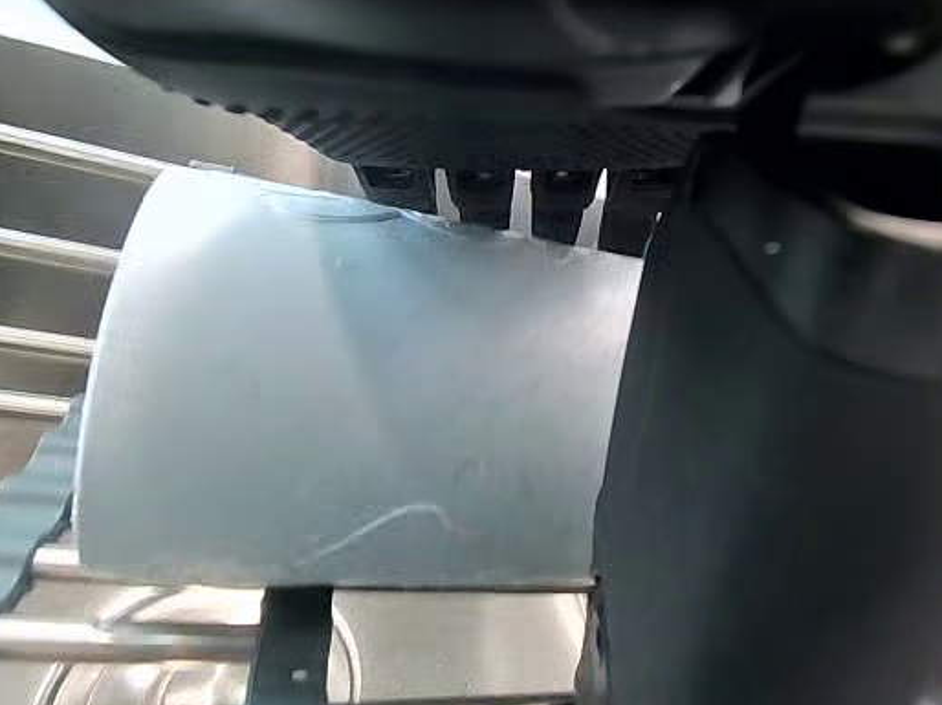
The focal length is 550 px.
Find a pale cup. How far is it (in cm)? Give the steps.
Pixel: (349, 400)
Endpoints: (322, 585), (384, 207)
Apparent size = sqrt((384 - 322)**2 + (585 - 207)**2) = 383 px
Actual size ~ 5.7 cm
Depth = focal length * actual size / apparent size = 550 * 5.7 / 383 = 8.2 cm
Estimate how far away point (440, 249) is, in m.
0.09
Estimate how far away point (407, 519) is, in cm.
7.7
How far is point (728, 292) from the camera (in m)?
0.05
